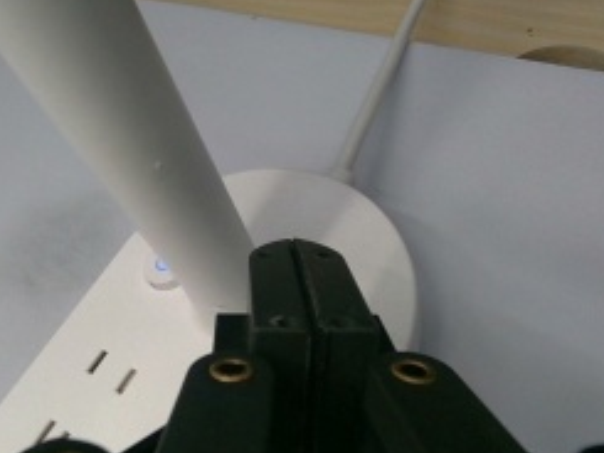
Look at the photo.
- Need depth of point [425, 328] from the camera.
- Somewhere near 17.2 centimeters.
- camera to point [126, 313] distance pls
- 15.9 centimeters from the camera.
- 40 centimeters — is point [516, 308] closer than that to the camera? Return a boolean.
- True
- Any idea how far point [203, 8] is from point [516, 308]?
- The distance is about 23.0 centimeters.
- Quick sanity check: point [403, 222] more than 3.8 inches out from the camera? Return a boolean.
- True
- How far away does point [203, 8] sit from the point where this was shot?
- Roughly 30.0 centimeters from the viewpoint.
